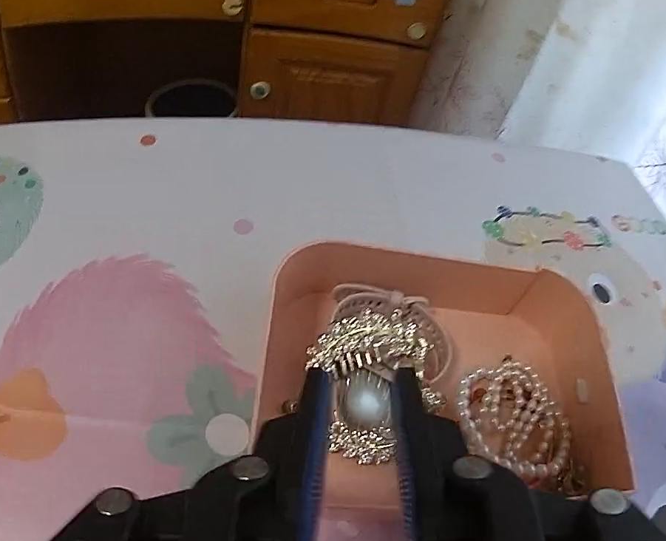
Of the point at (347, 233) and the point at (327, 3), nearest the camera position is the point at (347, 233).
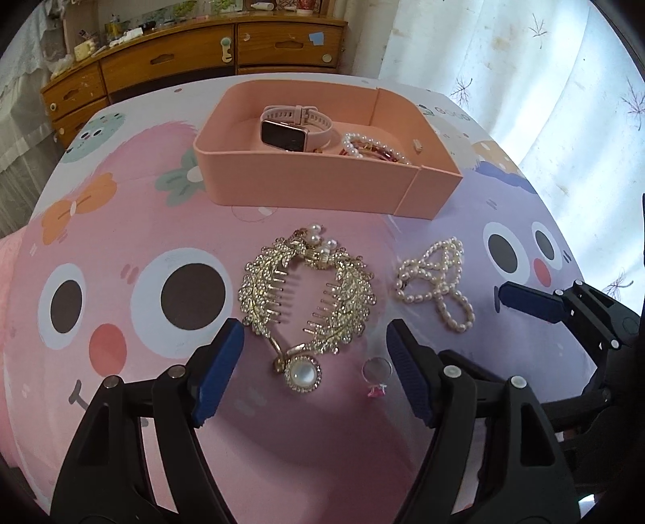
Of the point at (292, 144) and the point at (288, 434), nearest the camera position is the point at (288, 434).
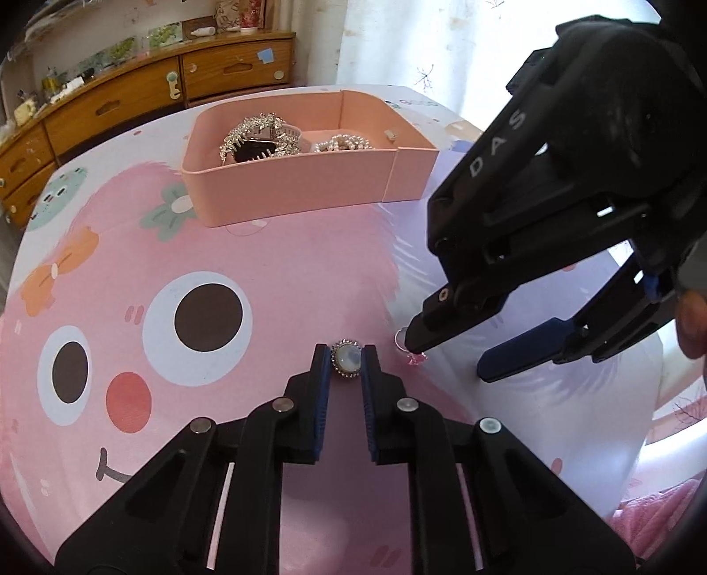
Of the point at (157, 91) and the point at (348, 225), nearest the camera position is the point at (348, 225).
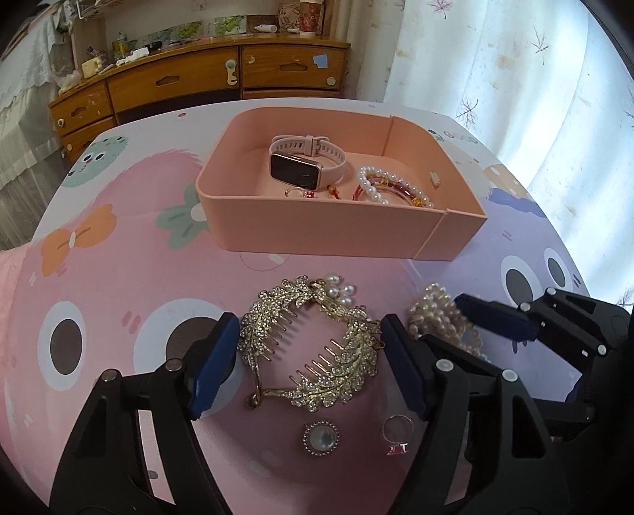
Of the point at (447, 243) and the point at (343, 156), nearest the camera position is the point at (447, 243).
